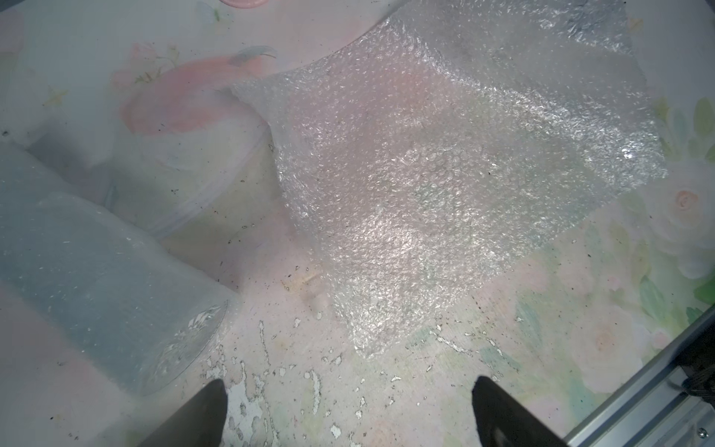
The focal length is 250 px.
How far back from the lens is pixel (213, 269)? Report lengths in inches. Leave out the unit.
10.2

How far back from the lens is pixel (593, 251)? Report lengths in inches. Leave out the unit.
11.5

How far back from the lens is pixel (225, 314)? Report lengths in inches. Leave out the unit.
10.0

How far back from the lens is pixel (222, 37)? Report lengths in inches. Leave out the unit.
11.2

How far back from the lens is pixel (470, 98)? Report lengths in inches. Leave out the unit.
11.7

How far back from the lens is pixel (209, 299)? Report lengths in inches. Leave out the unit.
7.8

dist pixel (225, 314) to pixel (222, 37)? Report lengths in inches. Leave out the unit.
11.4

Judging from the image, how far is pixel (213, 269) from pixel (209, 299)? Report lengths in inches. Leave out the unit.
2.7

